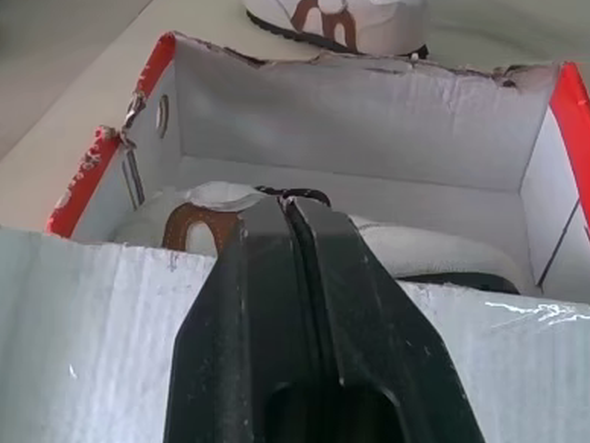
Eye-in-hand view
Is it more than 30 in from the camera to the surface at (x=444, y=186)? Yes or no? no
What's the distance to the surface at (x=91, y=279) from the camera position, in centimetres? 11 cm
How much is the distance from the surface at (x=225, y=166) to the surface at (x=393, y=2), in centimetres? 16 cm
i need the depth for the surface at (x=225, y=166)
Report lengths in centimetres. 32 cm
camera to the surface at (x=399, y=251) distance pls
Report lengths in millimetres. 211 mm
